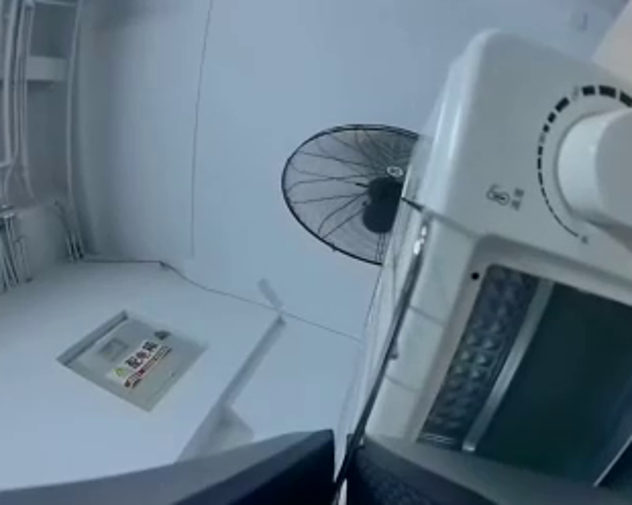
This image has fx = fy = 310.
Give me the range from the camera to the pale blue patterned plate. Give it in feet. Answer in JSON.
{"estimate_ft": null}

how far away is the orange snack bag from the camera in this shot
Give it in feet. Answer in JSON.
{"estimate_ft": null}

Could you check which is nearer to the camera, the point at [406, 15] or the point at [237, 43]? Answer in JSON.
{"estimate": "point at [406, 15]"}

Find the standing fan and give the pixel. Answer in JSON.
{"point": [349, 188]}

